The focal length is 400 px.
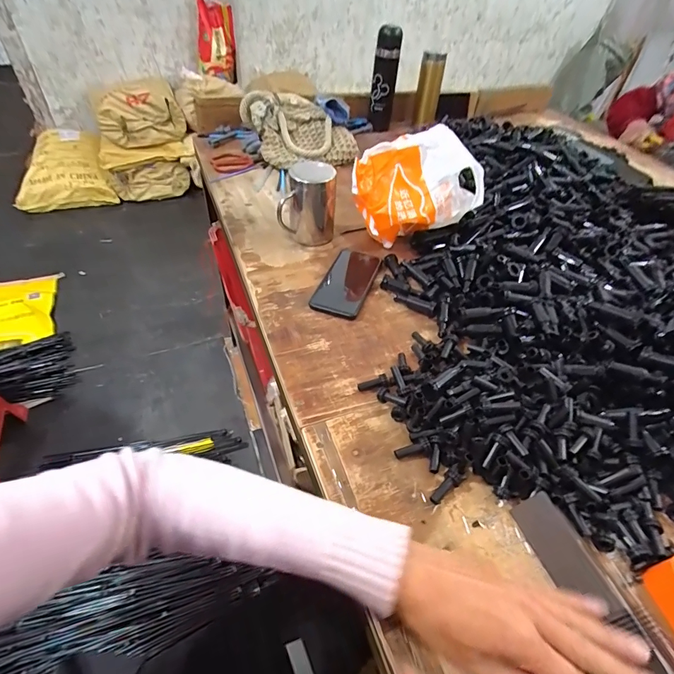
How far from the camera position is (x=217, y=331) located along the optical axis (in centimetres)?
154.7

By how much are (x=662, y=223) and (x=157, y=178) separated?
210.1 cm

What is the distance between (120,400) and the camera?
4.395 ft

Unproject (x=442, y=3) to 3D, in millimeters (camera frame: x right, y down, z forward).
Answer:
(546, -1722, 2073)

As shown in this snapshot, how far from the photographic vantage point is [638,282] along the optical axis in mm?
573

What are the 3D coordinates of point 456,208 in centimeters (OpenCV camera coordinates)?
(19.3, -20.8, 65.1)

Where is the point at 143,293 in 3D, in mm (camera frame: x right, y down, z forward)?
(-804, -181, 1668)

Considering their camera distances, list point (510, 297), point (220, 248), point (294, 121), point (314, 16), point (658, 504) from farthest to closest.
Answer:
1. point (314, 16)
2. point (220, 248)
3. point (294, 121)
4. point (510, 297)
5. point (658, 504)

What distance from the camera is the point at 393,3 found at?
6.979ft

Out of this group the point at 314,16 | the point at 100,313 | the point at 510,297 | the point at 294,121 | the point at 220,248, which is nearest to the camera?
the point at 510,297

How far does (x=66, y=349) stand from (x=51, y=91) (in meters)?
1.52

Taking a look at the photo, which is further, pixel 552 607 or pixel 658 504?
pixel 658 504

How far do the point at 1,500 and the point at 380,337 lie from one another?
42.3cm

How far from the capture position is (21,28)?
1779 mm

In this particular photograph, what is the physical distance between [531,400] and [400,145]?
43.5cm

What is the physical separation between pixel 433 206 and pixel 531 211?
20.1cm

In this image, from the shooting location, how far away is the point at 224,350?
1.43 metres

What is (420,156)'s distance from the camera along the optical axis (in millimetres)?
630

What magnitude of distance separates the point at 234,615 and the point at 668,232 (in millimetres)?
917

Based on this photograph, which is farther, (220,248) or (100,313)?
(100,313)

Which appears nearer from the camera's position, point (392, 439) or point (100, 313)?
point (392, 439)

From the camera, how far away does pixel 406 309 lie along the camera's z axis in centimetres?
60.3

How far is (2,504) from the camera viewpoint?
0.24m
